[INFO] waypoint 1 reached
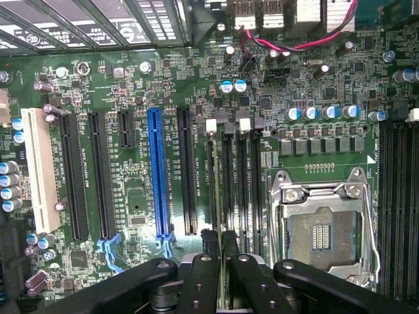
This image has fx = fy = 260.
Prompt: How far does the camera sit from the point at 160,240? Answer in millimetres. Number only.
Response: 182

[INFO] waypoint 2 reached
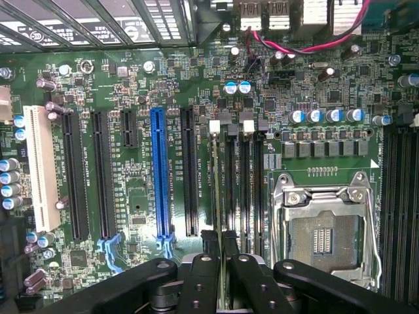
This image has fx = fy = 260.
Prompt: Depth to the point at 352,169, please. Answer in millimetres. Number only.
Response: 187

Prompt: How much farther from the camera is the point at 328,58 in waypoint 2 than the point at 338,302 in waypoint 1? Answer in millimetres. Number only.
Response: 101

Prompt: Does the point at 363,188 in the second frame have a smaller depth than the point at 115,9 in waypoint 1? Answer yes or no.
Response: no

